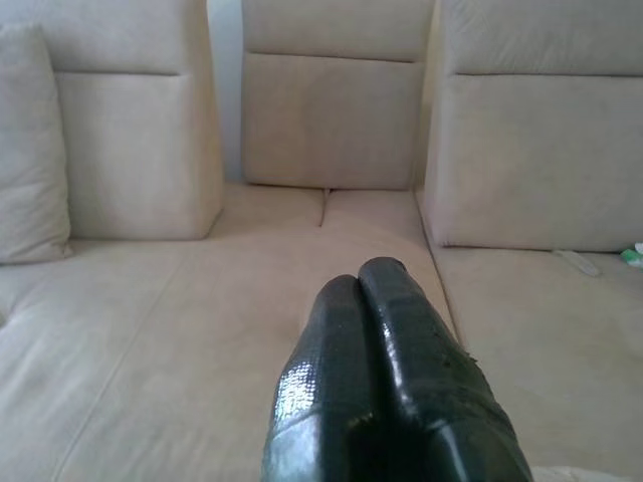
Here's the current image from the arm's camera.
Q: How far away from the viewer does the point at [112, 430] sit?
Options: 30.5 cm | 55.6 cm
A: 55.6 cm
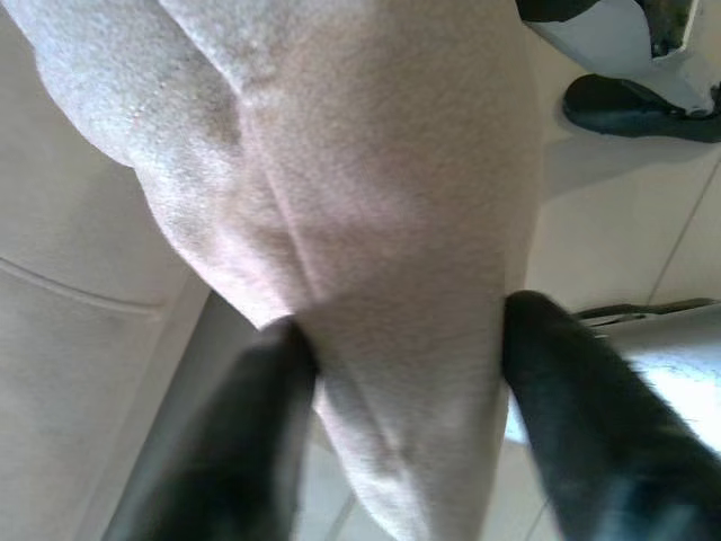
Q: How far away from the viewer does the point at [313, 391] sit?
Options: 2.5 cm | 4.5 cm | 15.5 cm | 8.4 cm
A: 8.4 cm
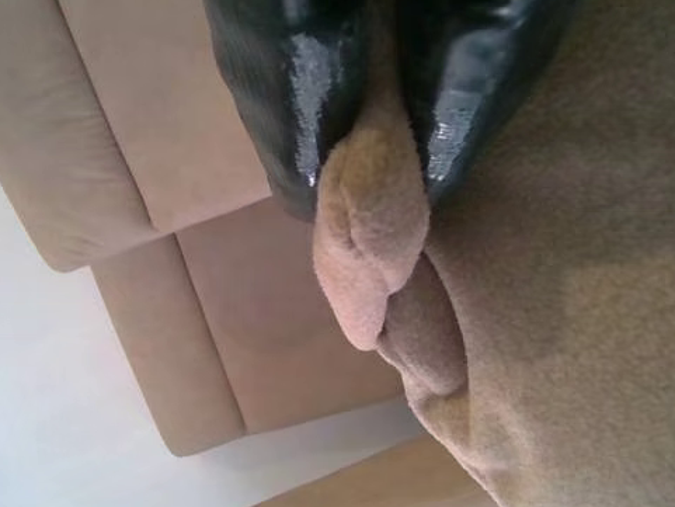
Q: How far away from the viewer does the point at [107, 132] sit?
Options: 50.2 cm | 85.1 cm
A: 85.1 cm
